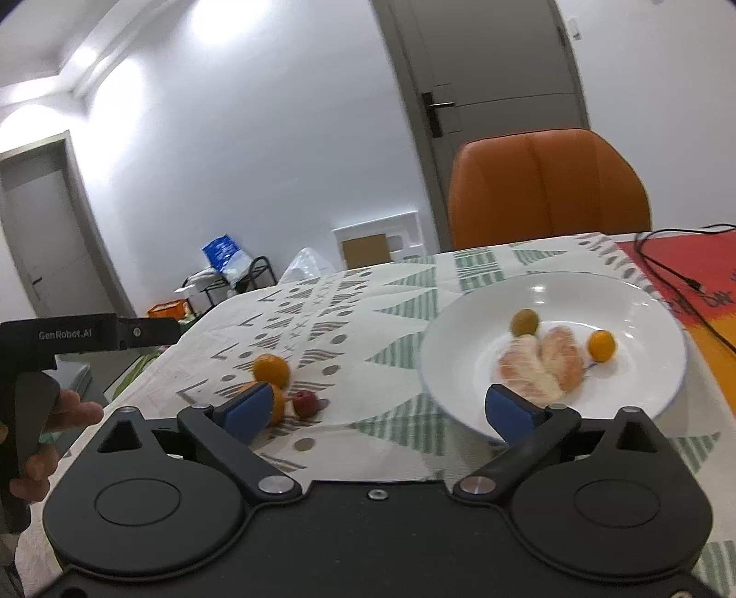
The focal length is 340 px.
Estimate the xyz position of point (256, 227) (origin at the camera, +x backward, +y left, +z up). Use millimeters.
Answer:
(-1921, 722, 458)

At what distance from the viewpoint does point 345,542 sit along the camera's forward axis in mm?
43

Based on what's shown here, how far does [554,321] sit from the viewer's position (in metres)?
0.281

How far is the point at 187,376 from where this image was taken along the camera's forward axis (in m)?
0.392

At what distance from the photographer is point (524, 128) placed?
1376mm

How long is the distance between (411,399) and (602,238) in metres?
0.368

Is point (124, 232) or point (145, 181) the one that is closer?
point (145, 181)

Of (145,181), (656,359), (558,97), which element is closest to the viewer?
(656,359)

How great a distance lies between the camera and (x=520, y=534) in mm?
42

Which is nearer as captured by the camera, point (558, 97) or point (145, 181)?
point (558, 97)

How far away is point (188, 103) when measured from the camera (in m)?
1.603

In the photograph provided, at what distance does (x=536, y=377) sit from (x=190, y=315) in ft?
7.772

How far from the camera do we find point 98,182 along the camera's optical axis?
1946 mm

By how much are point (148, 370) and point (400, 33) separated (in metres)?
1.688

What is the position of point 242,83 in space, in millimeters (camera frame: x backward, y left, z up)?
(-1508, 748, 1220)

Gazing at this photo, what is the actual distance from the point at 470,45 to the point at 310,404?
1.686 metres

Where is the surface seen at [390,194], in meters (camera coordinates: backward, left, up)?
(-1.681, -0.064, 0.552)

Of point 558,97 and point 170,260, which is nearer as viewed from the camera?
point 558,97

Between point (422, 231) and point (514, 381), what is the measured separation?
1.587 meters

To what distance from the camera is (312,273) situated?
1.726 meters

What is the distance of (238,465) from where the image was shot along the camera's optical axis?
61mm

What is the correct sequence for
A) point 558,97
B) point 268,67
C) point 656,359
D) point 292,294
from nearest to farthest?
point 656,359, point 292,294, point 558,97, point 268,67

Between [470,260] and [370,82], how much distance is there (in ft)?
4.585
